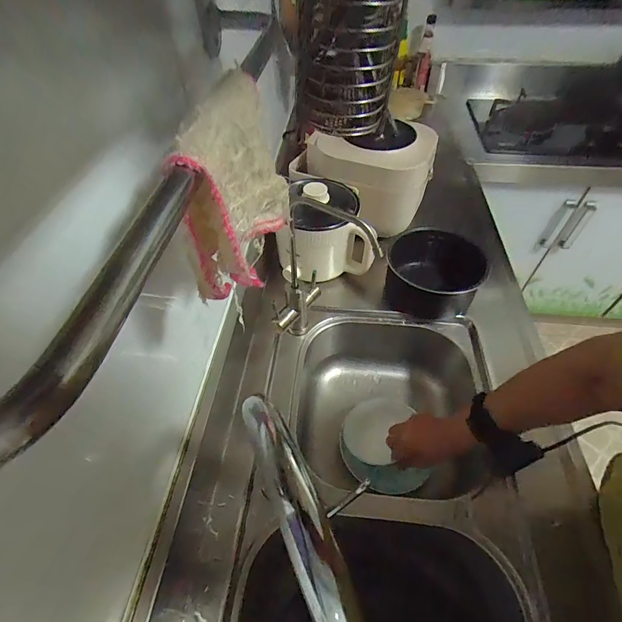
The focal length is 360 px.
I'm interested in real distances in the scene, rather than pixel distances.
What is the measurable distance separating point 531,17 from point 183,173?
145.4 centimetres

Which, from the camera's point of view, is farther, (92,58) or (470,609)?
(470,609)

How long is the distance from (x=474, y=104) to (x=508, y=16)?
0.807 feet

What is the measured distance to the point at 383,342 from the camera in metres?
0.735

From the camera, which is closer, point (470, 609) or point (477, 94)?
point (470, 609)

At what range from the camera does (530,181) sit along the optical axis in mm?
1059

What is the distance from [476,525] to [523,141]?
1183mm

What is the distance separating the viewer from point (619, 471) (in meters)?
0.478

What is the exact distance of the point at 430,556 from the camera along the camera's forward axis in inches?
22.16

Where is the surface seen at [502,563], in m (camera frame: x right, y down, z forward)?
(0.241, 0.319, 0.452)

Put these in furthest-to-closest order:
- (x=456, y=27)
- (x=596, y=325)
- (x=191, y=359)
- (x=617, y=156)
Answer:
(x=596, y=325) > (x=456, y=27) > (x=617, y=156) > (x=191, y=359)

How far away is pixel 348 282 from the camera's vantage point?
751 millimetres

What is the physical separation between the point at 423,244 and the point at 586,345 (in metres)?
0.380

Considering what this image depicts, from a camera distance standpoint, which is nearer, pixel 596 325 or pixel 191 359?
pixel 191 359

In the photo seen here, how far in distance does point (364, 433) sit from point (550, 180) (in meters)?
0.949

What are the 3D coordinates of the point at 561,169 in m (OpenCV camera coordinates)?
(0.712, -0.401, 1.018)

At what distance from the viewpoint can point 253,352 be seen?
672 millimetres

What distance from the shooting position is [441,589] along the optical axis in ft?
1.745

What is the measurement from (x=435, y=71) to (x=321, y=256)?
49.41 inches

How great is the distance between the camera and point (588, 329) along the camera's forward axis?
1512mm

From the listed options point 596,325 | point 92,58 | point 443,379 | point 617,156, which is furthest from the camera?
point 596,325

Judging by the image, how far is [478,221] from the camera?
127.1 centimetres

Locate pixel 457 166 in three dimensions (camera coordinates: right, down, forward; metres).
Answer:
(0.473, -0.464, 1.155)
